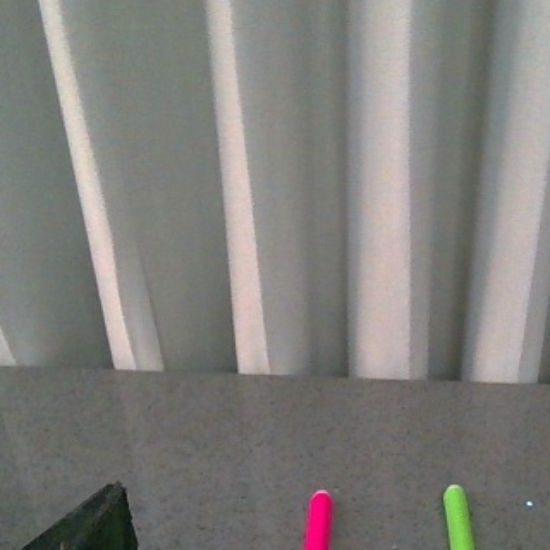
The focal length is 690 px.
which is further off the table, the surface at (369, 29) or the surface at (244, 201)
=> surface at (369, 29)
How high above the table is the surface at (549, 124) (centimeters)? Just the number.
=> 24.2
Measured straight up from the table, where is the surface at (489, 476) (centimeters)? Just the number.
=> 0.0
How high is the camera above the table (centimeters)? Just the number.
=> 33.7
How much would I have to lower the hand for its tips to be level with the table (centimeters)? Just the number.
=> 26.9
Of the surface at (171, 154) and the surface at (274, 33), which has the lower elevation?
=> surface at (171, 154)
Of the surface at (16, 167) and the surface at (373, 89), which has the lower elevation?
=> surface at (16, 167)
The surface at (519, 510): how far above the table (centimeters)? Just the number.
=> 0.0
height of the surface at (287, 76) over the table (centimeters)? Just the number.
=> 27.2
